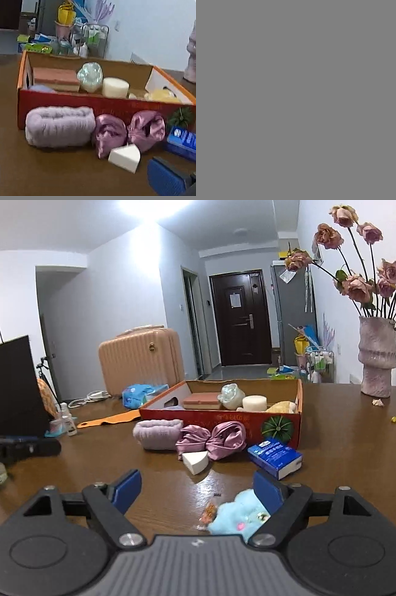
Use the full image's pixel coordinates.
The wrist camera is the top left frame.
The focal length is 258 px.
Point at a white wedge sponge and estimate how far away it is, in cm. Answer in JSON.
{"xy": [125, 158], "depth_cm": 34.7}
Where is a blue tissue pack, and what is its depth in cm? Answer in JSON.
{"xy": [187, 144], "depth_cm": 38.7}
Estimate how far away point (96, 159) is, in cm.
36.3
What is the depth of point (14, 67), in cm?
66.5
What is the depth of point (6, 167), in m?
0.315
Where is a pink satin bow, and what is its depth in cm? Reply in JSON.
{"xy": [129, 132], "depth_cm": 38.8}
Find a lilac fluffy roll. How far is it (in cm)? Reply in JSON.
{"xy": [60, 125], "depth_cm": 34.6}
